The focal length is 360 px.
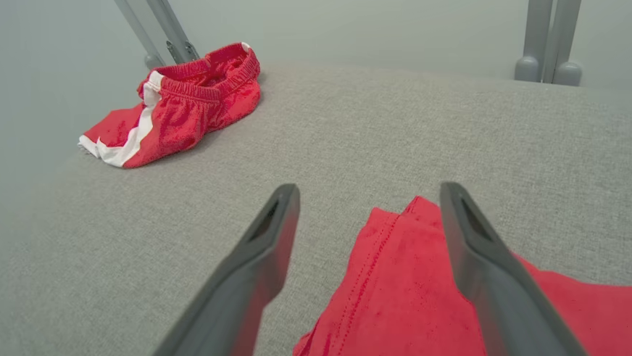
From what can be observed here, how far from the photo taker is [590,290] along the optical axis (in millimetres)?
159

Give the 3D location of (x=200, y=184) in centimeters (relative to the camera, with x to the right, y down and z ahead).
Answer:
(-11.3, 0.6, 37.1)

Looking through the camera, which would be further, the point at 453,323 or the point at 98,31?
the point at 98,31

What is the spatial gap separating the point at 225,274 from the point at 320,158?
26.8cm

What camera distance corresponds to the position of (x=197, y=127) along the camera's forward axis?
0.400 meters

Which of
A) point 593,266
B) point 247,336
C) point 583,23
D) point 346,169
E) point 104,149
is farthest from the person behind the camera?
point 583,23

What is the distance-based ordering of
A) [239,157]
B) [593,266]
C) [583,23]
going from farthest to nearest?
[583,23] > [239,157] > [593,266]

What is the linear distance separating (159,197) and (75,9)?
0.866 m

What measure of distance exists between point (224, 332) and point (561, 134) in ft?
1.038

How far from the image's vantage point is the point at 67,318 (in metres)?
0.315

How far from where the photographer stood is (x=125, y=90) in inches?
43.49

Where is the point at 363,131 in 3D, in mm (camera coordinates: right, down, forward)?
(48, -46, 352)

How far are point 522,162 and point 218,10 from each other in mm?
968

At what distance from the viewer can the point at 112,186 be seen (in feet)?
1.384

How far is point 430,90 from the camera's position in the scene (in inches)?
15.26

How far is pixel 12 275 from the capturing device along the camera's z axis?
0.380m

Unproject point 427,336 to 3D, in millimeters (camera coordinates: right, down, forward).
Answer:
(54, 77, 171)

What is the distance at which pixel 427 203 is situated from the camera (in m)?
0.237

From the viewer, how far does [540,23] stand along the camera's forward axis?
552 mm

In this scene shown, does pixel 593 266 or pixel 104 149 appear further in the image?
pixel 104 149

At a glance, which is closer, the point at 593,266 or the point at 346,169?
the point at 593,266

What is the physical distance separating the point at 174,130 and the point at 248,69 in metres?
0.137

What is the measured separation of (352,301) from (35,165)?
1085 millimetres
